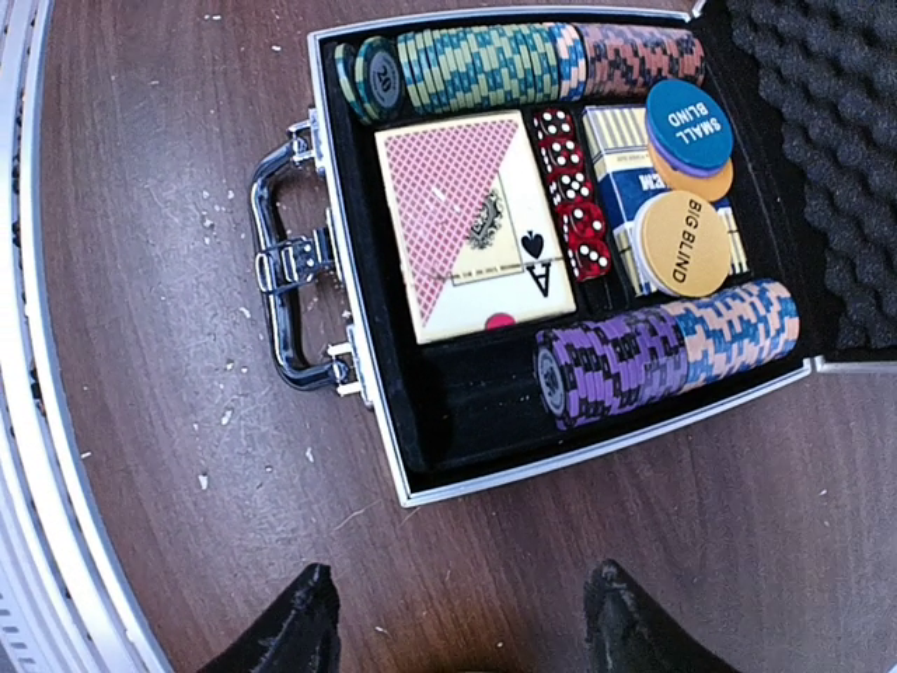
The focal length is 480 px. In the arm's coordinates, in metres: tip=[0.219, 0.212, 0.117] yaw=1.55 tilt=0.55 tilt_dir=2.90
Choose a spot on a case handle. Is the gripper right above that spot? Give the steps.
Case handle: pixel (281, 281)
Spot straight below the gripper: (435, 508)
Error right in the picture ≈ -0.061 m
Error up in the picture ≈ 0.088 m
Picture right, in the arm's axes = (cos(yaw), sin(yaw)) = (cos(1.55), sin(1.55)) = (0.021, 1.000)
Picture up, in the arm's axes = (-sin(yaw), cos(yaw)) = (-1.000, 0.021)
Move = error right × picture right + error up × picture up = -0.061 × (0.021, 1.000) + 0.088 × (-1.000, 0.021) = (-0.089, -0.059) m
New position = tip + move = (0.219, 0.212) + (-0.089, -0.059) = (0.130, 0.153) m
Length of the move = √((-0.089)² + (-0.059)²) = 0.107 m
Lined up (within 0.02 m)? 0.107 ≥ 0.02, so no
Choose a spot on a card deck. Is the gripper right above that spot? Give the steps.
Card deck: pixel (474, 225)
Spot straight below the gripper: (435, 508)
Error right in the picture ≈ 0.017 m
Error up in the picture ≈ 0.107 m
Picture right, in the arm's axes = (cos(yaw), sin(yaw)) = (cos(1.55), sin(1.55)) = (0.021, 1.000)
Picture up, in the arm's axes = (-sin(yaw), cos(yaw)) = (-1.000, 0.021)
Move = error right × picture right + error up × picture up = 0.017 × (0.021, 1.000) + 0.107 × (-1.000, 0.021) = (-0.107, 0.019) m
New position = tip + move = (0.219, 0.212) + (-0.107, 0.019) = (0.112, 0.231) m
Length of the move = √((-0.107)² + 0.019²) = 0.109 m
Lined up (within 0.02 m)? 0.109 ≥ 0.02, so no
